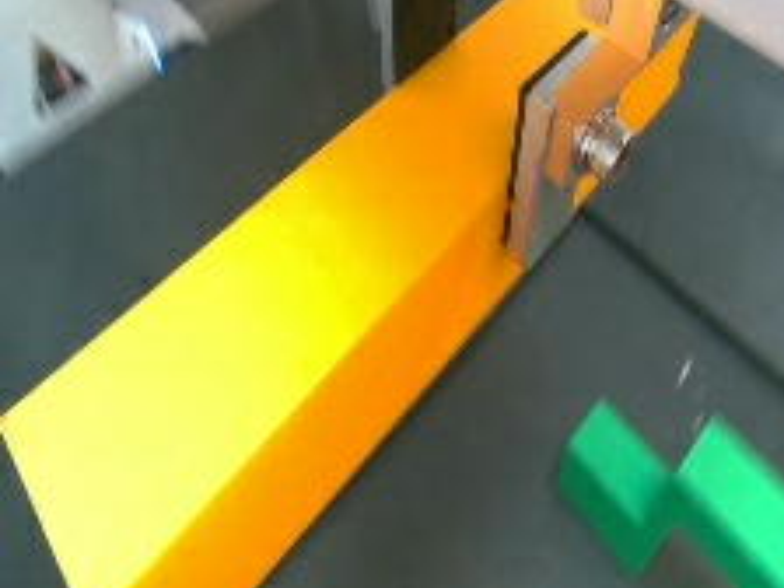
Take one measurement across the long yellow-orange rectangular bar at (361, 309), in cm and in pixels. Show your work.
Physical size: about 6.0 cm
Opposite edges: (248, 213), (435, 372)
Size in pixels = sqrt((435 - 248)^2 + (372 - 213)^2) = 245 px
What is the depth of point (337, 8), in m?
0.32
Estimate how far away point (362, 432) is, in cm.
14.0
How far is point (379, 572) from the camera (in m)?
0.32
